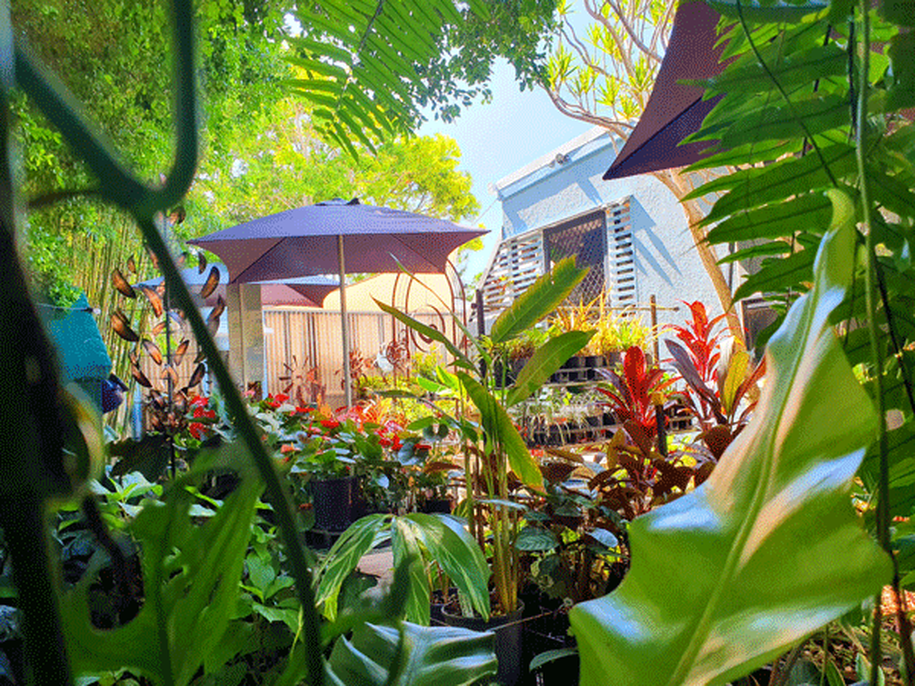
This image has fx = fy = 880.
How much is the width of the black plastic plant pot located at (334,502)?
around 0.8 ft
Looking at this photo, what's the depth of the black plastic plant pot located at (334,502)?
around 13.2 ft
